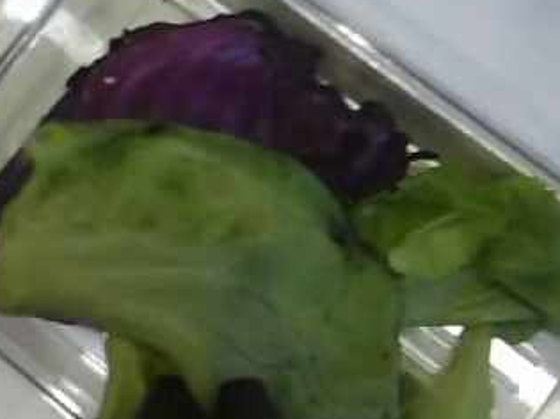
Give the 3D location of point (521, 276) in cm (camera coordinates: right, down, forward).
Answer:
(6.7, 1.9, 25.0)

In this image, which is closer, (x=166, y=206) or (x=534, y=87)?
(x=166, y=206)

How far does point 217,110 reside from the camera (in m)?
0.246

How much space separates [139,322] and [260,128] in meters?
0.142

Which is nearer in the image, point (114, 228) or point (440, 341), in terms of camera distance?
point (114, 228)

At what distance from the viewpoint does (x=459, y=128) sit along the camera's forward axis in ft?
0.837

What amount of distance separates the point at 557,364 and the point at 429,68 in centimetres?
10.2

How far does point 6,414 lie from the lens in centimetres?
27.7

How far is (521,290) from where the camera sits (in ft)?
0.827

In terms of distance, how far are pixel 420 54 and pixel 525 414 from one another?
119 mm

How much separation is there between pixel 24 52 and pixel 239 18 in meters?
0.080

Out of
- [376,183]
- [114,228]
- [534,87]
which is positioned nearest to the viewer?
[114,228]

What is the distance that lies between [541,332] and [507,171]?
6.1cm

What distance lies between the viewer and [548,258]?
0.247 metres

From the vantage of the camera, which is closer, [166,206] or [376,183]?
[166,206]

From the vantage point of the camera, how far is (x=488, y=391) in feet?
0.864

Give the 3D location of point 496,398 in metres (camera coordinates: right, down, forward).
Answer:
(0.067, 0.059, 0.277)

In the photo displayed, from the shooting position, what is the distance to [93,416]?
0.277 metres

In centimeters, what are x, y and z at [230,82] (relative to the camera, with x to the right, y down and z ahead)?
(-1.4, -3.7, 24.9)

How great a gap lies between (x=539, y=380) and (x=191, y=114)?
0.136 metres

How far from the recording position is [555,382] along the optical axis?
278mm

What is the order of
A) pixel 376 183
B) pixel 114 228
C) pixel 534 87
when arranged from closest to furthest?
pixel 114 228, pixel 376 183, pixel 534 87

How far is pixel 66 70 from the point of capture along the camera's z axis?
0.287 meters
